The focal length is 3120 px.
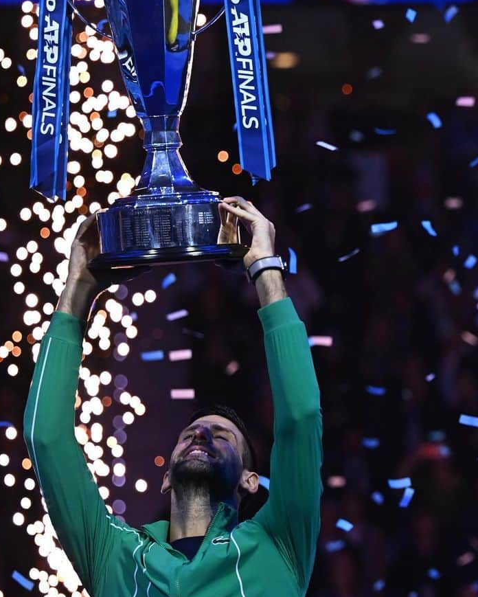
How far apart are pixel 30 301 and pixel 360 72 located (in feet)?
23.9

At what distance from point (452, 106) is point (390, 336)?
2534 mm

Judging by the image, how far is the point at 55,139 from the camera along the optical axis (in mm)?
6147

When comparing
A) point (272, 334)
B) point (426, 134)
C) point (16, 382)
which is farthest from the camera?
point (426, 134)

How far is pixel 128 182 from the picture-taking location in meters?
9.24

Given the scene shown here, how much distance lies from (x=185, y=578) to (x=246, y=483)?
0.76m

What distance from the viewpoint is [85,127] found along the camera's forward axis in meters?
9.10

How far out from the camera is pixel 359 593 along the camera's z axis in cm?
1234

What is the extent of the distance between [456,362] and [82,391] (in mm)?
4535

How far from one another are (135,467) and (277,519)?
20.1 feet

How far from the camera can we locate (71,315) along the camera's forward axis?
242 inches

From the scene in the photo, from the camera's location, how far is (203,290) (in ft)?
43.2

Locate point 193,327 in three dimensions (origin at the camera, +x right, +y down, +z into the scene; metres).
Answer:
(-0.19, 0.12, 13.03)

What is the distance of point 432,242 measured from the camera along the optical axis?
1451 centimetres

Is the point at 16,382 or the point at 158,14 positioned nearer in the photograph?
the point at 158,14

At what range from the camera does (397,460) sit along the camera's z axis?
13.2 m

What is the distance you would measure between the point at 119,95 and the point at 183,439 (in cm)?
266

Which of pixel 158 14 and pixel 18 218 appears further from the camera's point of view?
pixel 18 218

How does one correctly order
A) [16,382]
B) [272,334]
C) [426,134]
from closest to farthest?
[272,334]
[16,382]
[426,134]

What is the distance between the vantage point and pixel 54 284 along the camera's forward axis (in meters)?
9.60

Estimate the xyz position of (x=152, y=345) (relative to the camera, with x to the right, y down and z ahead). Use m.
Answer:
(-0.35, 0.19, 12.75)

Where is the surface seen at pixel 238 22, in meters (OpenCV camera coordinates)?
(0.00, -0.53, 5.99)

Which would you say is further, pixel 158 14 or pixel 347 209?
pixel 347 209
